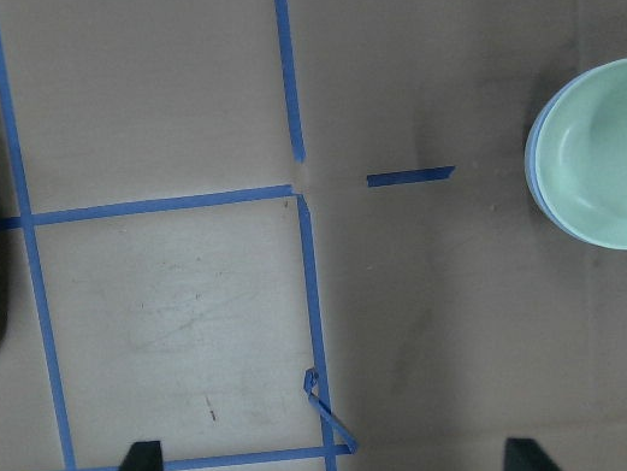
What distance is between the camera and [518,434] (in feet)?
1.66

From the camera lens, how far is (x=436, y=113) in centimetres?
46.8

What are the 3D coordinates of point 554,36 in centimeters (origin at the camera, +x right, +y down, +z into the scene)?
(19.6, -16.2, 46.2)

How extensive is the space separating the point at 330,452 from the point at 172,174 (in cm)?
28.6

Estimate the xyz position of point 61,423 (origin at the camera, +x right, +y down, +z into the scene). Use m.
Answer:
(-0.231, 0.172, 0.501)

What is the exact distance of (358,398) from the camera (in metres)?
0.50

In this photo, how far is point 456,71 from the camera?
0.46 m

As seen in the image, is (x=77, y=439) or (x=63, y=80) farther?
(x=77, y=439)

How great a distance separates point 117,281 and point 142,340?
0.188ft

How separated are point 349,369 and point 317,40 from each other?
283mm

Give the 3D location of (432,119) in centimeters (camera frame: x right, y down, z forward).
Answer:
(9.9, -9.6, 46.9)

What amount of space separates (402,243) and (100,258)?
26.3cm

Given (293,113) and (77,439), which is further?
(77,439)

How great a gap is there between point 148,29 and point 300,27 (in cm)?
12.5

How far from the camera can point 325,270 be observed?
1.588 ft

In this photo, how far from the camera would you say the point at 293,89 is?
18.27 inches

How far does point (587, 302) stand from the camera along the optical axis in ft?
1.61

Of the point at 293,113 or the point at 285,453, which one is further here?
the point at 285,453

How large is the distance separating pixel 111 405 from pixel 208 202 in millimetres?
206

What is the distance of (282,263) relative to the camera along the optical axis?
0.48 meters

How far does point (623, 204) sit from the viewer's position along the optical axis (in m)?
0.46
